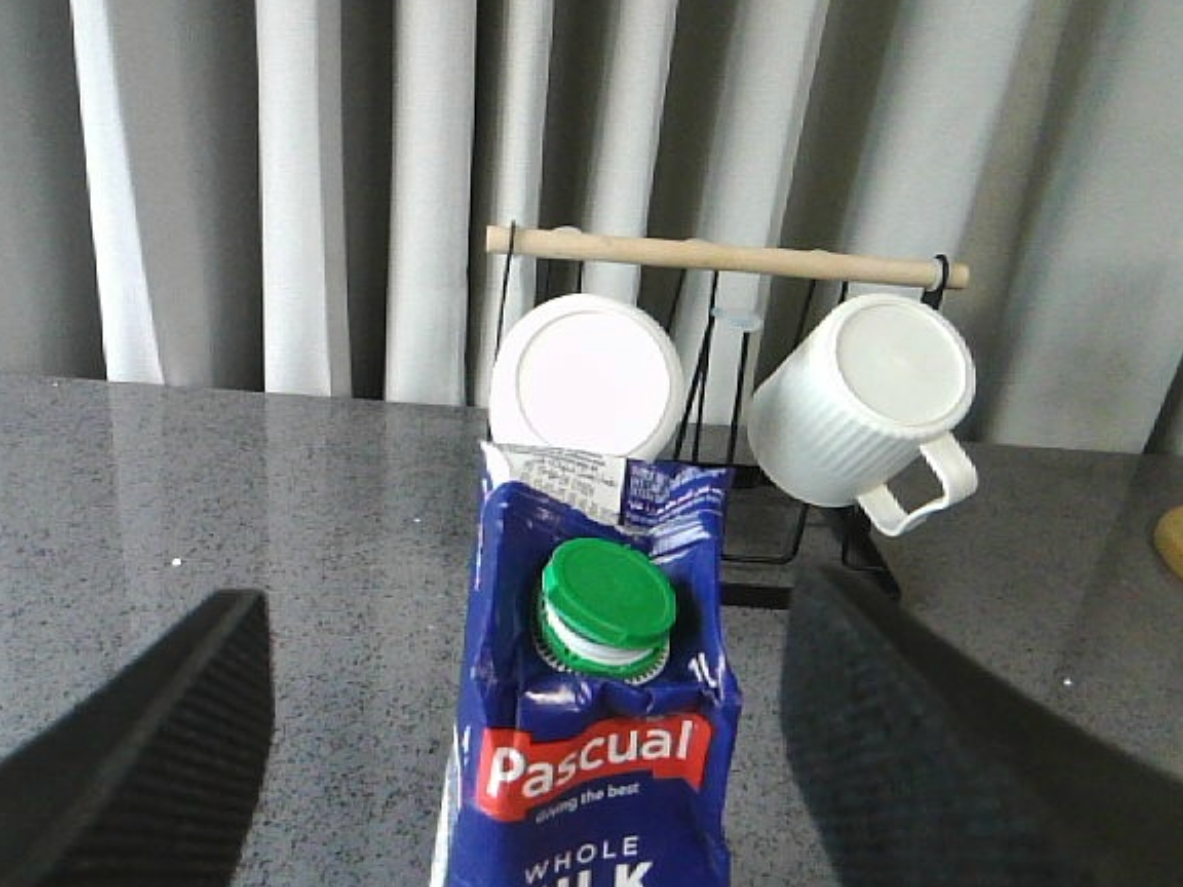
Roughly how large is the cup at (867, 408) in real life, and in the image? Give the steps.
Physical size ~ 9.8 cm
Opposite edges: (801, 345), (962, 498)
Size in pixels = sqrt((962 - 801)**2 + (498 - 345)**2) = 222 px
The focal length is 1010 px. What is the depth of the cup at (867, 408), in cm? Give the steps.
Depth = focal length * physical size / size in pixels = 1010 * 9.8 / 222 = 44.6 cm
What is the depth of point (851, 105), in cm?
65.0
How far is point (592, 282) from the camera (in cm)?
64.4
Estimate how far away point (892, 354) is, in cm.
46.3
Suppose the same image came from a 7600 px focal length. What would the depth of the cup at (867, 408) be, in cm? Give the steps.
Depth = focal length * physical size / size in pixels = 7600 * 9.8 / 222 = 335.5 cm
